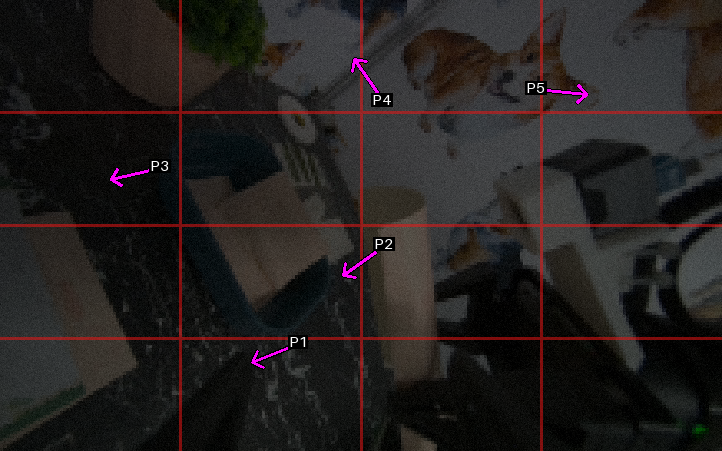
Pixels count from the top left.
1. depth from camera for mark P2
About 535 millimeters.
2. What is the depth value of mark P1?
About 86 millimeters.
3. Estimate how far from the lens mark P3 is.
About 255 millimeters.
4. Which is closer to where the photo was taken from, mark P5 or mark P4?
Mark P5.
